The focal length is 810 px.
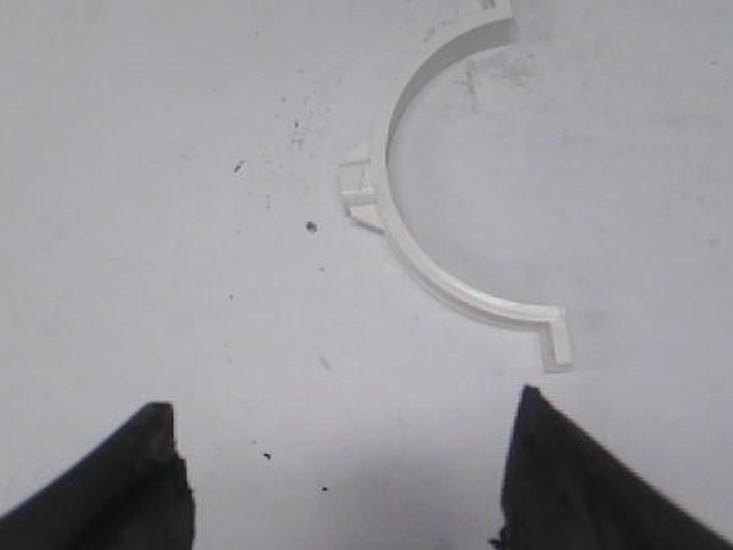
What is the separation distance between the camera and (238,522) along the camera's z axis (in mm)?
284

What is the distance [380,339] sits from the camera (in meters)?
0.30

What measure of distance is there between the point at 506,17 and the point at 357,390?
0.517 feet

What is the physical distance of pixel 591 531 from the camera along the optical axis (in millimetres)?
90

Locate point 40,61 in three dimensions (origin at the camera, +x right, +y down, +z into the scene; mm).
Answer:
(-132, -86, 328)

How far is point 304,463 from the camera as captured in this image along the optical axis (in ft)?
0.94

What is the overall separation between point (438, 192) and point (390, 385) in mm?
77

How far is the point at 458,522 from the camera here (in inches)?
11.11

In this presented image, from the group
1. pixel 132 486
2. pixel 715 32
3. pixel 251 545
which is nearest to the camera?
pixel 132 486

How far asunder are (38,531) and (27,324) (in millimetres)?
240

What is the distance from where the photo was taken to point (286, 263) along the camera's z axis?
12.05 inches

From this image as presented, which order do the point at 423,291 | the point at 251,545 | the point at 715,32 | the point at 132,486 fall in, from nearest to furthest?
the point at 132,486
the point at 251,545
the point at 423,291
the point at 715,32

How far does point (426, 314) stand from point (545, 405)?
0.598ft

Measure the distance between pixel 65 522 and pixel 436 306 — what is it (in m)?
0.23

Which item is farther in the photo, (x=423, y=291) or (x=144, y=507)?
(x=423, y=291)

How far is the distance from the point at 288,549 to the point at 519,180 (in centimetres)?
16.0

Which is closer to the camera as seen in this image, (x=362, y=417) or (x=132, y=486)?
(x=132, y=486)

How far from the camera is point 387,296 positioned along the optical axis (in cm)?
30.2

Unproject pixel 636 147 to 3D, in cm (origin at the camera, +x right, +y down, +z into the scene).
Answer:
(10.4, -4.9, 31.4)

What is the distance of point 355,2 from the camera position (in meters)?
0.33

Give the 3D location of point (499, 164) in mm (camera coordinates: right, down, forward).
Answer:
(51, -43, 314)

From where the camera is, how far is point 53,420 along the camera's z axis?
29.3 centimetres

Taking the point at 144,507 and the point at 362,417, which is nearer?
the point at 144,507
